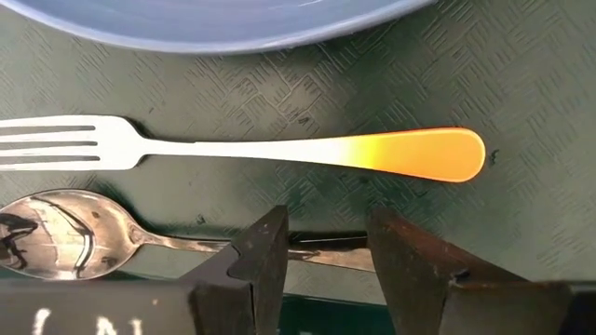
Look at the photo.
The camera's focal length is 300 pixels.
closest between the point at (210,192) and the point at (455,143) = the point at (455,143)
the point at (523,163) → the point at (99,96) length = 0.162m
depth excess of the point at (99,96) over the point at (164,303) = 0.085m
the point at (264,191) distance from viewpoint = 0.119m
depth to the point at (439,182) = 0.109m
range to the point at (523,163) = 0.104m
distance the point at (455,143) to the point at (264,191) = 0.071m
